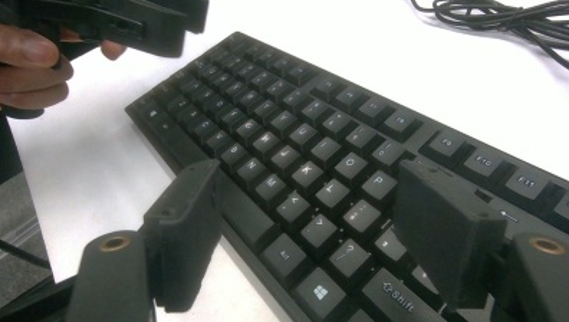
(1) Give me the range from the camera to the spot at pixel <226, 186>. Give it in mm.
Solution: 182
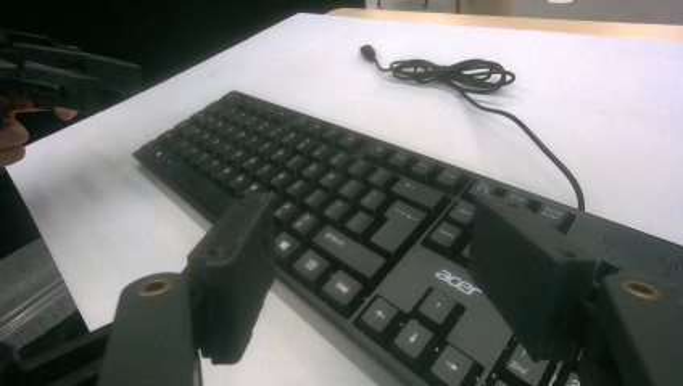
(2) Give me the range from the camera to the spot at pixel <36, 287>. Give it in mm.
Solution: 1115
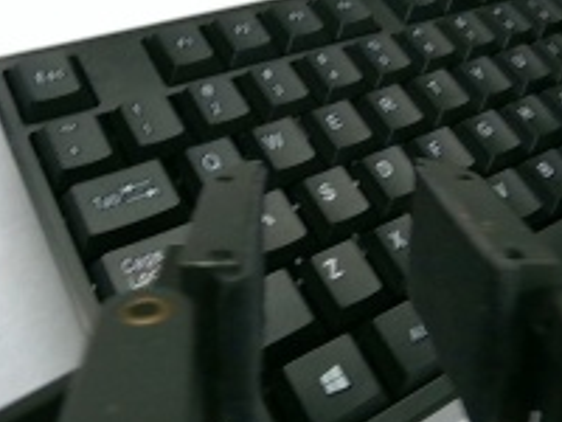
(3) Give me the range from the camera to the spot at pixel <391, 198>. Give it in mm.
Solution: 158
